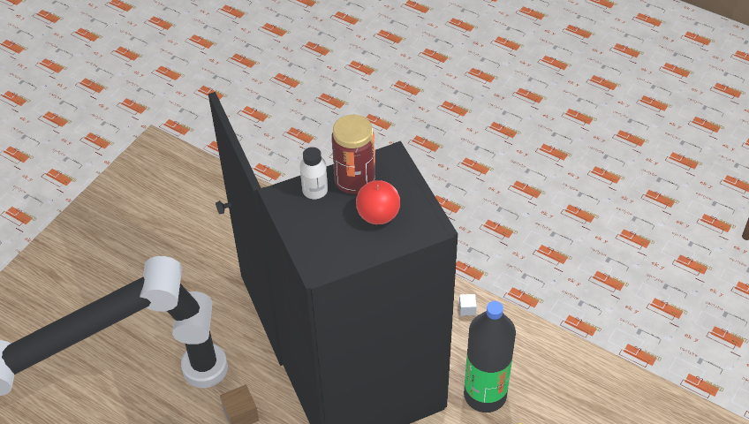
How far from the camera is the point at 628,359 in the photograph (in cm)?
341.1

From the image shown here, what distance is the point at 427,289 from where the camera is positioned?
1990 millimetres

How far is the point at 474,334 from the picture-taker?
2176mm

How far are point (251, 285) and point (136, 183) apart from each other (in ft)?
1.568

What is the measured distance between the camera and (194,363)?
2.358 meters

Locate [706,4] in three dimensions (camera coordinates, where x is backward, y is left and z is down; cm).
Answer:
(-432.9, -123.1, -76.9)

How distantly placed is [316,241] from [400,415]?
21.35 inches

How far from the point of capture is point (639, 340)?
11.319ft

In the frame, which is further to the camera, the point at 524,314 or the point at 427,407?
the point at 524,314

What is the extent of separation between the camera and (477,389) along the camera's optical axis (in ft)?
7.511

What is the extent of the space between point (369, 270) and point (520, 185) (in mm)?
2022

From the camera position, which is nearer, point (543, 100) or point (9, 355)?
point (9, 355)

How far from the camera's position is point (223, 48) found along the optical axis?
4266mm

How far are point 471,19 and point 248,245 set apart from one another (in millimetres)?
2290

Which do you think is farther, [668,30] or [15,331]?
[668,30]

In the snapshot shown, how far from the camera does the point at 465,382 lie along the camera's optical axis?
2.334m

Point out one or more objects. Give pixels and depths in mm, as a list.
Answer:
- bottle (313, 174): 1914 mm
- jar (353, 153): 1880 mm

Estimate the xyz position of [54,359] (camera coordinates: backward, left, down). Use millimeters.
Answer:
(-2445, 671, 308)
